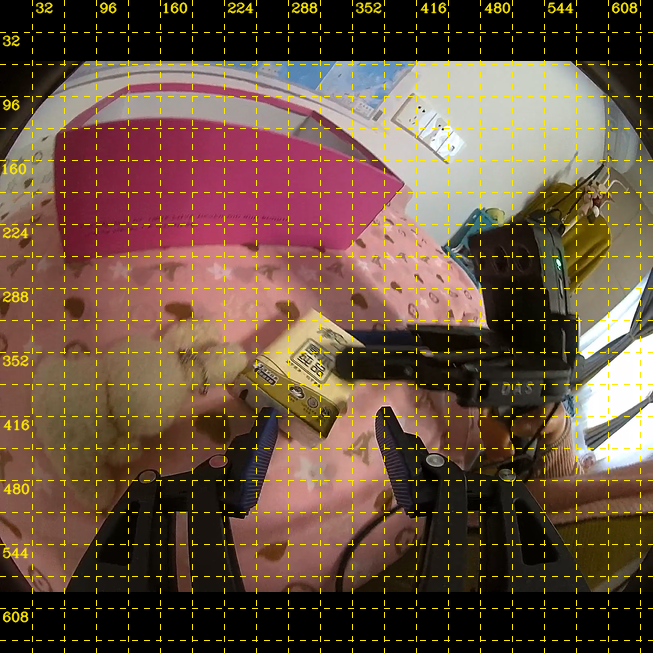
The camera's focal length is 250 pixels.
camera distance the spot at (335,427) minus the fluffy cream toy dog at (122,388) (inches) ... 3.0
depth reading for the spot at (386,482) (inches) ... 5.7
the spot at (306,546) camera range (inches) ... 4.0
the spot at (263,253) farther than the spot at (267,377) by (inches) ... 3.1
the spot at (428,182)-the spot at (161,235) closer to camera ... spot at (161,235)
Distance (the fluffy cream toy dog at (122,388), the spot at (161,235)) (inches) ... 4.8
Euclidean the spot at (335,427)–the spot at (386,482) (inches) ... 2.1
